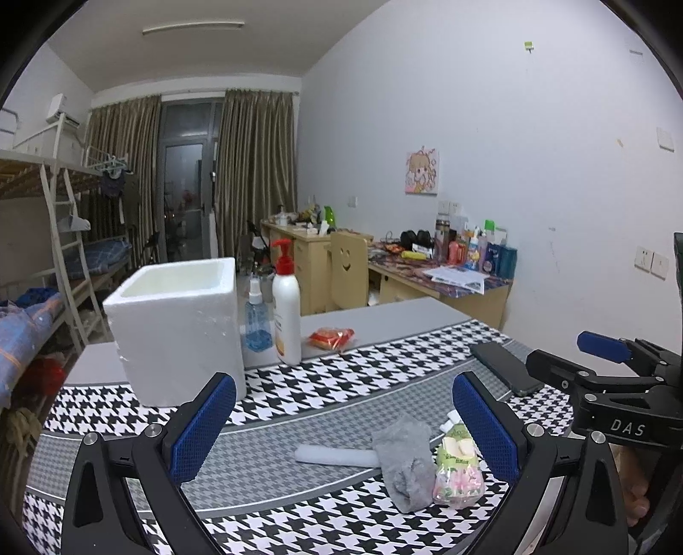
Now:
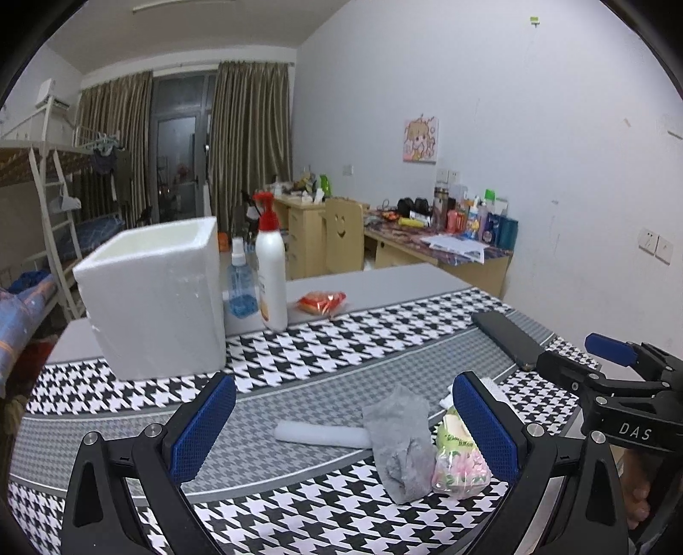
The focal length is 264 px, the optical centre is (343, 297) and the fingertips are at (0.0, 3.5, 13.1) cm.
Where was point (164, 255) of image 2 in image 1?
[193, 297]
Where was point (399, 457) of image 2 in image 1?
[405, 473]
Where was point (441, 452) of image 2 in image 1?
[440, 469]
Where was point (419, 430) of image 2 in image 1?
[421, 451]
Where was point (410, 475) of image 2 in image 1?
[414, 488]
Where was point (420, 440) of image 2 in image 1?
[422, 459]
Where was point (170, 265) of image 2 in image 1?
[199, 307]
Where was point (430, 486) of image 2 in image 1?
[431, 497]
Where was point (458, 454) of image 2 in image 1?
[455, 470]
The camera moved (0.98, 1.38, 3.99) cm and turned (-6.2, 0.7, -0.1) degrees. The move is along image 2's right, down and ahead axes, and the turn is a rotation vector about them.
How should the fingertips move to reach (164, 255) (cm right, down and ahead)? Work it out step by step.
In image 1: (193, 297)
Lens distortion: too large to triangulate
Depth by eye ≈ 21.3 cm
Right of the camera ≈ -17.6 cm
Down from the camera ≈ -4.1 cm
From the fingertips = (right, down, depth) − fingertips = (-17.6, -4.1, 21.3) − (0.0, 3.5, 13.1) = (-17.6, -7.6, 8.2) cm
Between the fingers? no
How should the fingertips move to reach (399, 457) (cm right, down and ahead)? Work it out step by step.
In image 1: (405, 473)
Lens distortion: too large to triangulate
Depth by eye ≈ 17.6 cm
Right of the camera ≈ 4.4 cm
Down from the camera ≈ 12.6 cm
From the fingertips = (right, down, depth) − fingertips = (4.4, 12.6, 17.6) − (0.0, 3.5, 13.1) = (4.4, 9.1, 4.5) cm
Between the fingers? no
